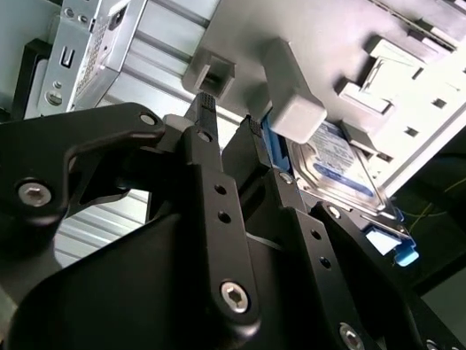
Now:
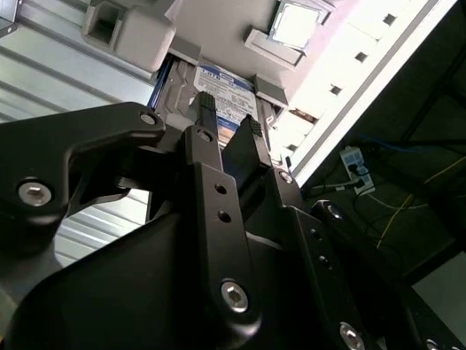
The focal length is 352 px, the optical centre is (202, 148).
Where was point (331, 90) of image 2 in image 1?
[407, 132]
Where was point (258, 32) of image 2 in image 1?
[352, 85]
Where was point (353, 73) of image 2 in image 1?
[431, 118]
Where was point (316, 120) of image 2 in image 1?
[391, 158]
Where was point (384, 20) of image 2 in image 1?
[465, 71]
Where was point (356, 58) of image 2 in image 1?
[434, 104]
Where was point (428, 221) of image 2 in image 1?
[446, 228]
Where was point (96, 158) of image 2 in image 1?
on the gripper
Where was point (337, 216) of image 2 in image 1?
on the gripper
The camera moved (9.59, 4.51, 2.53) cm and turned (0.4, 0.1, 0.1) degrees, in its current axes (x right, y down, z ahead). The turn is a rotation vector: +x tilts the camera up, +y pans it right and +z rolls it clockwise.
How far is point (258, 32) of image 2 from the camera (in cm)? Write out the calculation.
Match in image 1: (352, 85)
Lens distortion: small
With the camera's turn undone = (352, 85) rotated by (-0.4, -0.1, -0.1) degrees = (351, 87)
Disparity in x = 351 - 258 = 93 px
Pixels from centre = 351 - 202 = 149 px
Depth = (focal length * move right - pixels from centre * move ahead) / disparity = (352 * 9.59 - 149 * 2.53) / 93 = (3375.68 - 376.97) / 93 = 2998.71 / 93 = 32.2 cm
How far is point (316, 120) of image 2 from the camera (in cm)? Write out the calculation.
Match in image 1: (391, 158)
Lens distortion: small
With the camera's turn undone = (391, 158) rotated by (-0.4, -0.1, -0.1) degrees = (390, 160)
Disparity in x = 390 - 316 = 74 px
Pixels from centre = 390 - 202 = 188 px
Depth = (focal length * move right - pixels from centre * move ahead) / disparity = (352 * 9.59 - 188 * 2.53) / 74 = (3375.68 - 475.64) / 74 = 2900.04 / 74 = 39.2 cm
